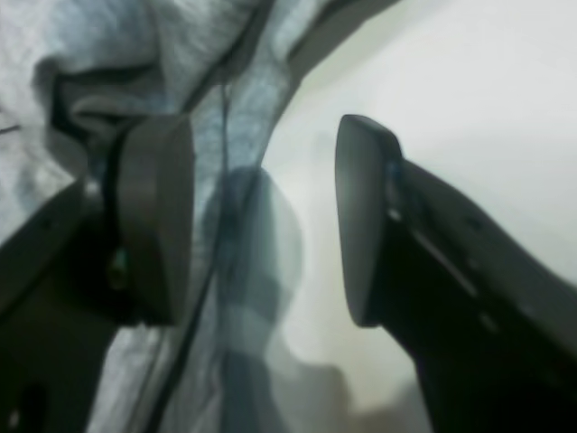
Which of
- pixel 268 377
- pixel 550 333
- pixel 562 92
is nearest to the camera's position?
pixel 550 333

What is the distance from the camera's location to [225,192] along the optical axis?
0.466 feet

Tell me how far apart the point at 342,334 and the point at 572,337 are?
0.081 meters

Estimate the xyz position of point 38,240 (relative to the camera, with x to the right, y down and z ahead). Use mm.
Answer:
(-38, 4, 77)

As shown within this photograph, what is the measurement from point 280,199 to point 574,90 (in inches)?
2.99

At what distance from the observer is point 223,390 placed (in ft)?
0.472

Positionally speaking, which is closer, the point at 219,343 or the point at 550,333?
the point at 550,333

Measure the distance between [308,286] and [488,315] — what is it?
0.253 ft

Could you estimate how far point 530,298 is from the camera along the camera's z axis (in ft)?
0.202

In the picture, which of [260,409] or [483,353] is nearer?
[483,353]

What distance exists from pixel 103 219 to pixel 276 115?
0.219 ft

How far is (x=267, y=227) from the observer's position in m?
0.142

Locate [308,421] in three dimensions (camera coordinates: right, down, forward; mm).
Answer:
(5, 56, 139)

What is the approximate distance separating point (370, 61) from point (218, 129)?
46mm

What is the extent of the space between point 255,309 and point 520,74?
0.093m

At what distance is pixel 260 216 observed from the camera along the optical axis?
14.3cm

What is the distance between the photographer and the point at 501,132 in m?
0.111

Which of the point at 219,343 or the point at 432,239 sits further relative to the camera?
the point at 219,343

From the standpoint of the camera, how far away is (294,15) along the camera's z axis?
0.120m

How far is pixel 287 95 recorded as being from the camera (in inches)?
5.33

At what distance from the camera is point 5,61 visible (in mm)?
118

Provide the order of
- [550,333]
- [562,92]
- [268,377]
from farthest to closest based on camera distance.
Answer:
1. [268,377]
2. [562,92]
3. [550,333]

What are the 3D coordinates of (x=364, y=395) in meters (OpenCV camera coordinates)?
(0.020, 0.046, 0.131)
